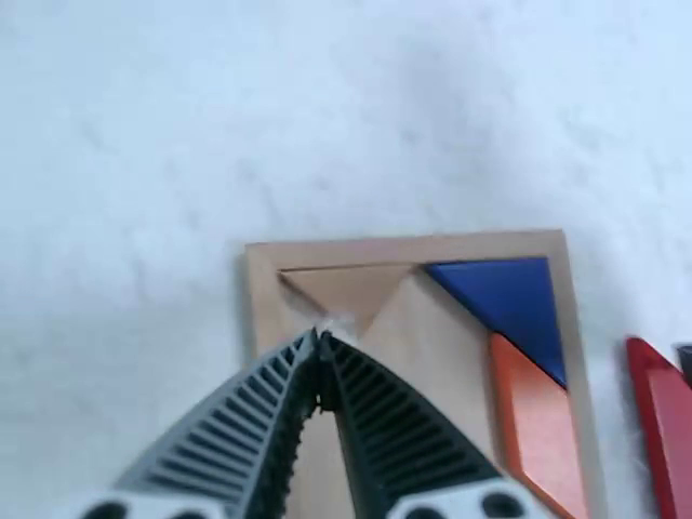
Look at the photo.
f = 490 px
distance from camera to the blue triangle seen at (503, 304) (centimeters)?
Close to 17.8 centimeters.
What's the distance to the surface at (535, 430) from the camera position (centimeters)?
About 17.2 centimeters.
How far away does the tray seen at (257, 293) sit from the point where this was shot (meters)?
The depth is 0.163 meters.
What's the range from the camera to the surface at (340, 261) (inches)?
6.6 inches or so.
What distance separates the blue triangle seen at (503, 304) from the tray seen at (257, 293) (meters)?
Roughly 0.088 meters.
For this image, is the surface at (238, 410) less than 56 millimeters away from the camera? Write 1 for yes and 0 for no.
0
